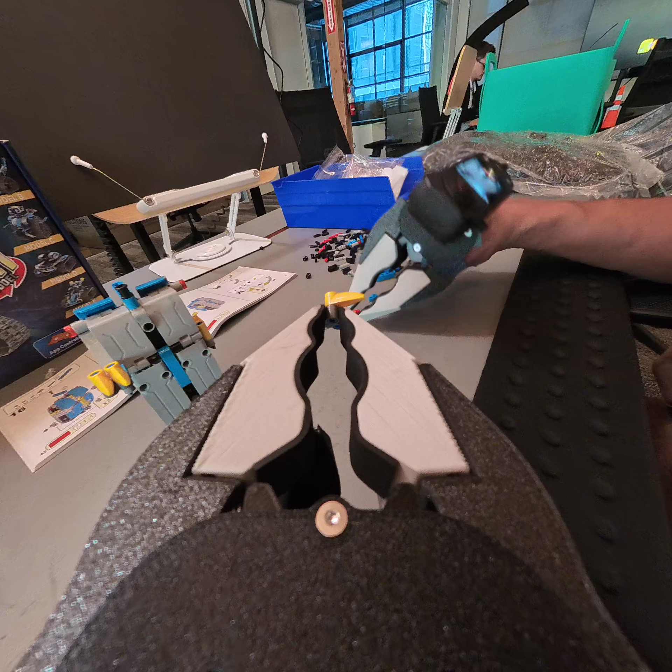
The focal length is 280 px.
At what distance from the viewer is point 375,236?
278 millimetres

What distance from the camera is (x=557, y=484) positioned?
0.510 ft

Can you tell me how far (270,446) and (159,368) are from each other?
0.593 feet

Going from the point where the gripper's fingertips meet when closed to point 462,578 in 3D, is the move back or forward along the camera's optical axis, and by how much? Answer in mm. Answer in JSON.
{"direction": "back", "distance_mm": 108}

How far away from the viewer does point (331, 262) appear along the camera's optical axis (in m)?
0.492

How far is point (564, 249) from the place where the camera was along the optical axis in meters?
0.312

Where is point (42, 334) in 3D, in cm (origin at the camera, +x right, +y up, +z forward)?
(-36.0, 0.2, 34.5)

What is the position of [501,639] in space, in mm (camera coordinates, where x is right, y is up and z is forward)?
(23, -42, 39)

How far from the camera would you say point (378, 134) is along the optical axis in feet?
15.948

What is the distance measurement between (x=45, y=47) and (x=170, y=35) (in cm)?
17.0

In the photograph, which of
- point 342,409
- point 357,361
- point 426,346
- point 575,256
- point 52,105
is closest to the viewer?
point 357,361

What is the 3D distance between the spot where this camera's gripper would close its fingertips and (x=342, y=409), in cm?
11.7

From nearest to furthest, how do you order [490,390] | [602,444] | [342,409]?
[602,444]
[490,390]
[342,409]

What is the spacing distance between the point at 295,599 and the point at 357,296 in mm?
124

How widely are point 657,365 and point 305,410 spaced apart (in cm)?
32.1

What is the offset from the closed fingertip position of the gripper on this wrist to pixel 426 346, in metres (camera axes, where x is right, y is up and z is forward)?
(0.093, -0.025, 0.136)

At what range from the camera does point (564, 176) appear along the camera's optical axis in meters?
0.604

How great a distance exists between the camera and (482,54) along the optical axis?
1.570 m

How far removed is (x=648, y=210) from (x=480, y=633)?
0.422 metres

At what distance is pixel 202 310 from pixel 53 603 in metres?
0.291

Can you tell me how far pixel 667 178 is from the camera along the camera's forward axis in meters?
0.660

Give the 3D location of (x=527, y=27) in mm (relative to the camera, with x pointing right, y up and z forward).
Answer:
(3293, 5318, 4854)

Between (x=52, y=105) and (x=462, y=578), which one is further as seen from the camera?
(x=52, y=105)

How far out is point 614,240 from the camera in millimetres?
294

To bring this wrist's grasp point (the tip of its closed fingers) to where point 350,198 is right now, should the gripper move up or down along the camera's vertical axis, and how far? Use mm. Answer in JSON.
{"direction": "up", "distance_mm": 262}

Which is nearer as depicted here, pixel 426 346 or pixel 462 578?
pixel 462 578

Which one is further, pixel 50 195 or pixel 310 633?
pixel 50 195
